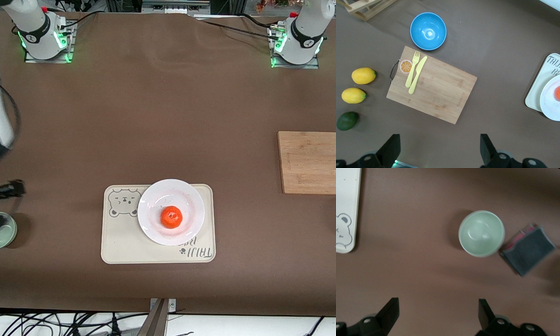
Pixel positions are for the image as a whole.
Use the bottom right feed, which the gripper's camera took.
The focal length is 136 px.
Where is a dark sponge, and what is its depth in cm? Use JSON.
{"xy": [527, 249], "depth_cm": 41.5}
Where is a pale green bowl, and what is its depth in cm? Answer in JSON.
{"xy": [481, 233], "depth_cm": 40.0}
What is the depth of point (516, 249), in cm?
40.6
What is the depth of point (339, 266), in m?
0.41
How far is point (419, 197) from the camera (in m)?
0.37
